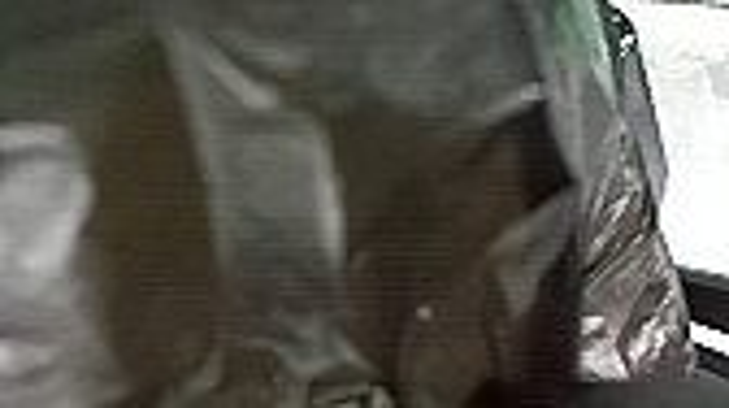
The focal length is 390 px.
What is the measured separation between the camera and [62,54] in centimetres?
8.2

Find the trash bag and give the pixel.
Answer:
(275,197)

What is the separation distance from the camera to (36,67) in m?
0.08

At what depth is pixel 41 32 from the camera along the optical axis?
80mm

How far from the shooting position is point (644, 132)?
0.54m

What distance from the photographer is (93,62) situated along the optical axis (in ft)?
0.27

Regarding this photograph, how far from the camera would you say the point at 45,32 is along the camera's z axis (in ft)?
0.26

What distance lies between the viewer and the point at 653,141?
1.802ft
